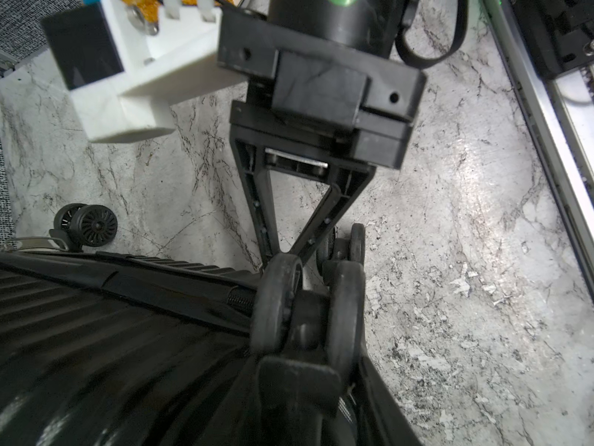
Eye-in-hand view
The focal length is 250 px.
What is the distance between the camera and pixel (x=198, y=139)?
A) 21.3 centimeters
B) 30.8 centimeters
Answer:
B)
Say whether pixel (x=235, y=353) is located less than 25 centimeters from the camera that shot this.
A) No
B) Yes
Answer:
B)
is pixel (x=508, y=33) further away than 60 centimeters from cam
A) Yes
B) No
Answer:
B)
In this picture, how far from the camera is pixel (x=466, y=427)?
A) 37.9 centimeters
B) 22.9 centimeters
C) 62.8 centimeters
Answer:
B)
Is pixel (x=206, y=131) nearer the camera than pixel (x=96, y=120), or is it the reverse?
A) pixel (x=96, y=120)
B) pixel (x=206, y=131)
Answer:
A)
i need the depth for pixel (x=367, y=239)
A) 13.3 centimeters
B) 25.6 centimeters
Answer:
B)
